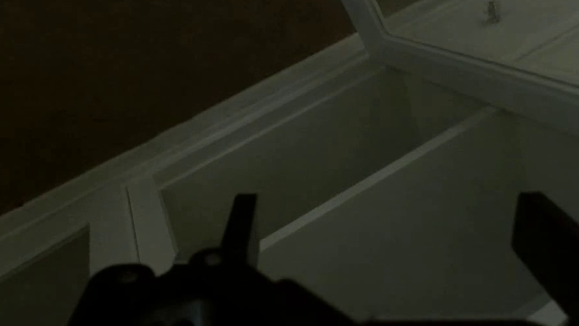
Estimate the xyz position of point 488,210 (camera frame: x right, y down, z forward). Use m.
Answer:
(0.305, 0.073, 0.730)

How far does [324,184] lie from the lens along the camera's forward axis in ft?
3.14

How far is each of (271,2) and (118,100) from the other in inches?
13.57

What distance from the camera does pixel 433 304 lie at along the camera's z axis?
2.506 feet

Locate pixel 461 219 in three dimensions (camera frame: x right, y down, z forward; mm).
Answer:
(257, 84, 716)

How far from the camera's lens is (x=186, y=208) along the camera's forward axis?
0.87 metres

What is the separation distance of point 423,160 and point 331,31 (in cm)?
45.1

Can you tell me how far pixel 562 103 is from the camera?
20.01 inches

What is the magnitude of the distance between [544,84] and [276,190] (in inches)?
20.66

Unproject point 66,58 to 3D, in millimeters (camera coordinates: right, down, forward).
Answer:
(-386, -182, 834)

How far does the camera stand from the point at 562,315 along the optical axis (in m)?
0.40

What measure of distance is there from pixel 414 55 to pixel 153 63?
1.553 feet

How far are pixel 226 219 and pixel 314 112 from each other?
0.26 m

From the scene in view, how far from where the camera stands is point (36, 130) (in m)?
0.86

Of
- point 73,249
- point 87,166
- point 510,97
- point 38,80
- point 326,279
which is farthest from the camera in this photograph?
point 87,166

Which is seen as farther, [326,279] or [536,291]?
[536,291]

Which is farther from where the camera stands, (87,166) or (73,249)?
(87,166)

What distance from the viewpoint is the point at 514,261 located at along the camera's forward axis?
797 mm

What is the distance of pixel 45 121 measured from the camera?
86.3 centimetres

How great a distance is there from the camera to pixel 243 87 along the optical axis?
97.3 centimetres

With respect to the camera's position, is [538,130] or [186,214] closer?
[538,130]

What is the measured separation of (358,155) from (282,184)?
167 mm

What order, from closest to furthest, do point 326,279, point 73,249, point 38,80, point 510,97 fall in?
point 510,97
point 326,279
point 73,249
point 38,80
